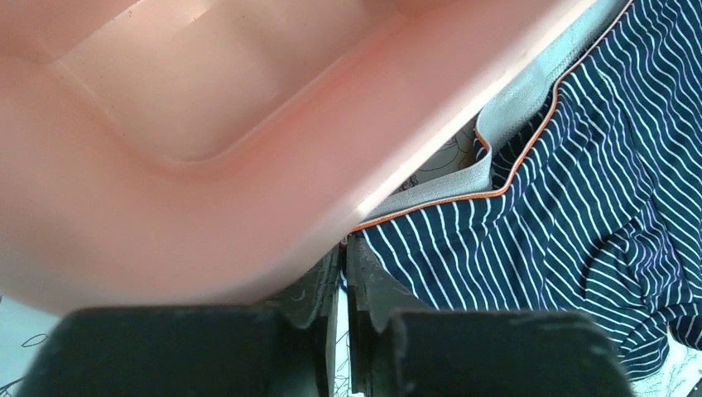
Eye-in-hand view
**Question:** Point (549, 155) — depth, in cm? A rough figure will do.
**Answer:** Roughly 18 centimeters from the viewpoint.

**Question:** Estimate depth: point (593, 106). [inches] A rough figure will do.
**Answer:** Approximately 7 inches.

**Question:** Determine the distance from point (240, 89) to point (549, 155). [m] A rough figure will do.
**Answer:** ~0.15 meters

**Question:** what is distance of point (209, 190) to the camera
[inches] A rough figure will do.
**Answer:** That's 5 inches.

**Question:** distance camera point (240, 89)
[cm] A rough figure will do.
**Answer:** Around 13 centimeters.

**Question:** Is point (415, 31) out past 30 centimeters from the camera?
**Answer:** no

